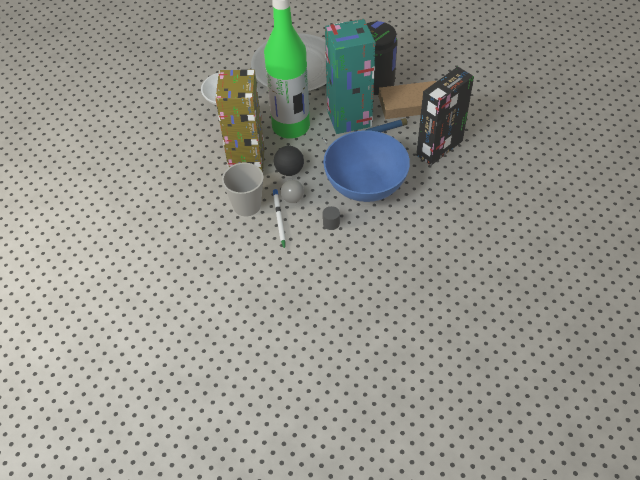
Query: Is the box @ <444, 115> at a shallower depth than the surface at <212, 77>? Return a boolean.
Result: True
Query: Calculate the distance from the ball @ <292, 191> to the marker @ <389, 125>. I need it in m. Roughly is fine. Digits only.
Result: 0.3
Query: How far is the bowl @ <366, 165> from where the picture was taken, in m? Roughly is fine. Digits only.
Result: 1.4
